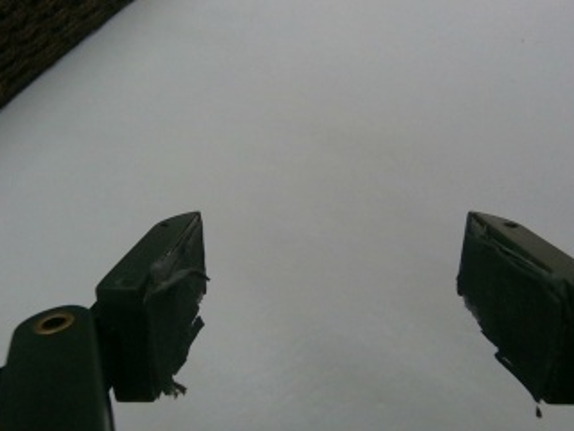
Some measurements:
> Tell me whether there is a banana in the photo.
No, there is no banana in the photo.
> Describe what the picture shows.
Two dark gripper fingers with ragged, worn inner edges are held apart over a plain whitish surface, with a dark brown textured area in the top left corner.
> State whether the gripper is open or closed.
The gripper is open.
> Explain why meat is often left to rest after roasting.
Resting lets the juices settle back through the meat, so less is lost when it is carved.
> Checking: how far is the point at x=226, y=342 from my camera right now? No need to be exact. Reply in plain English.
About 18 centimeters from the camera.
